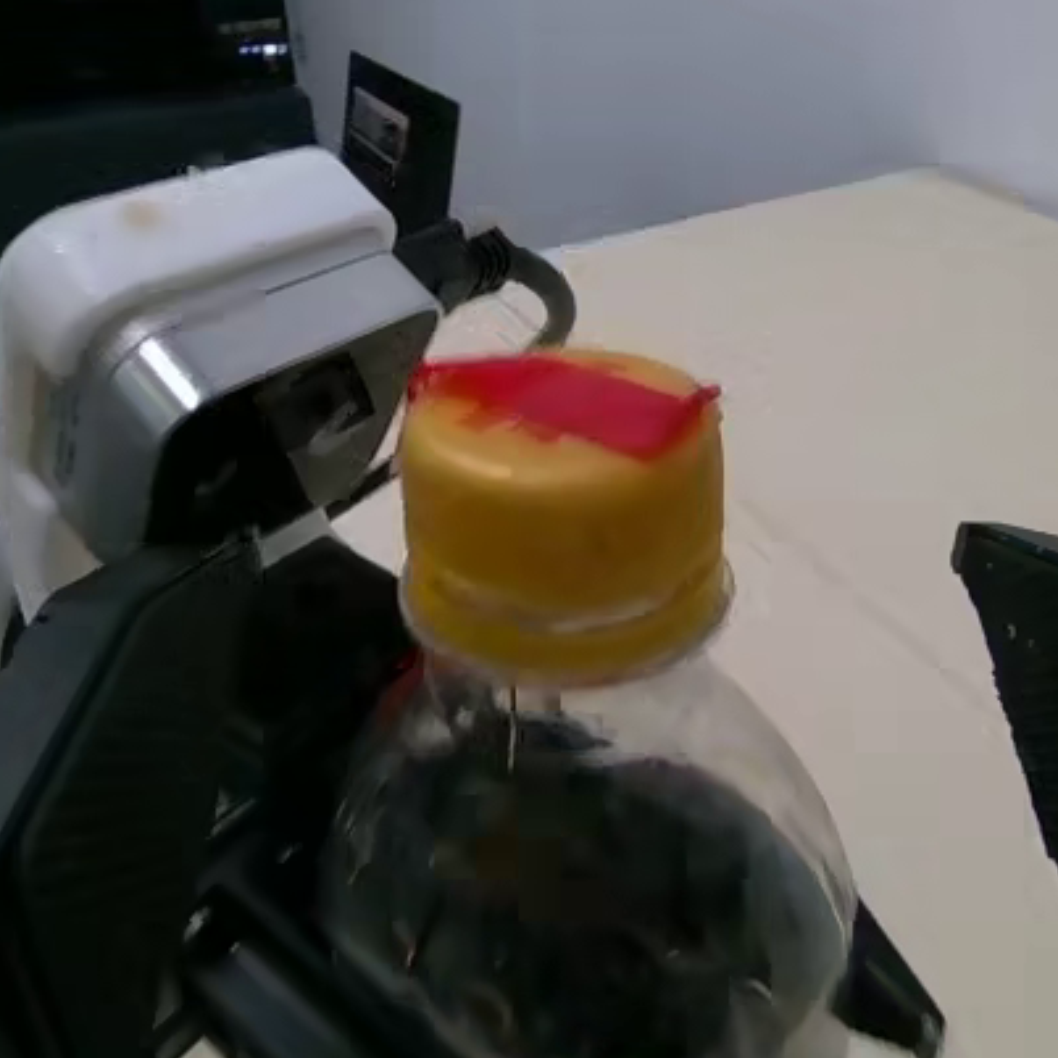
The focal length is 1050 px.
For my lab report, what is the width of the yellow cap at (561, 530)? Report lengths in millimeters.
Answer:
27 millimeters
What distance separates the yellow cap at (561, 530) from the camera? Report lengths in millimeters.
Answer:
80 millimeters
